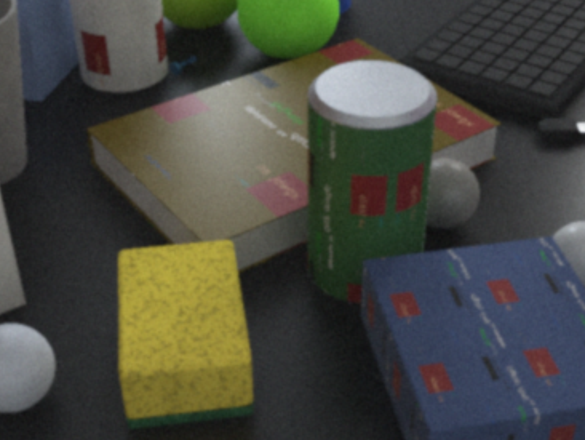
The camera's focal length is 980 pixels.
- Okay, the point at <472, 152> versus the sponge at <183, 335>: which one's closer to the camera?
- The sponge at <183, 335>
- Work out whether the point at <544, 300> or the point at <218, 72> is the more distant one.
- The point at <218, 72>
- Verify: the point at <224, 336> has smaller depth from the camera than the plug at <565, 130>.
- Yes
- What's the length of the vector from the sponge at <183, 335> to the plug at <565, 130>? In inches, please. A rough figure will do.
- 13in
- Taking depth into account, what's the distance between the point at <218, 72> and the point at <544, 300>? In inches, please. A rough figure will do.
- 14in
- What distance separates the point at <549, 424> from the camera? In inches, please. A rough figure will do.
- 17in
